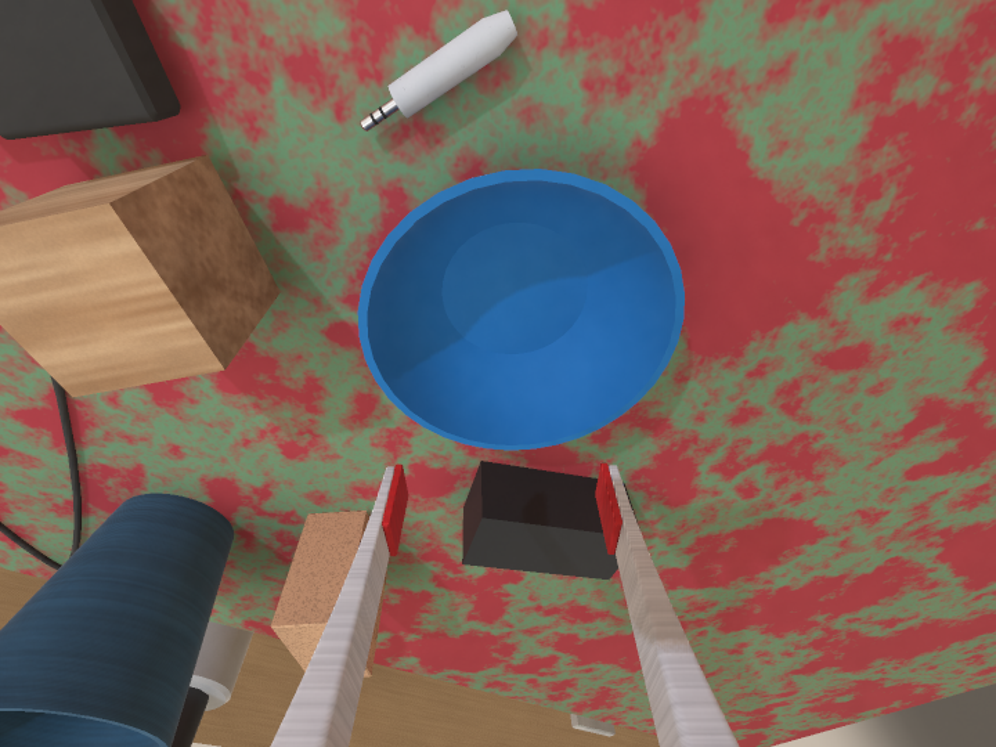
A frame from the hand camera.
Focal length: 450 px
left or right from the gripper to the charger near (x=78, y=68): left
end effector lateral offset to the bowl near (x=520, y=309) (centimeters; positive means right): 0.8
jaw tip to the cube near (x=132, y=278) distance (centimeters): 11.5
end effector advance needed to reach the plug near (x=447, y=68) (centimeters): 7.4
the plug near (x=447, y=68) horizontal side vs hand: left
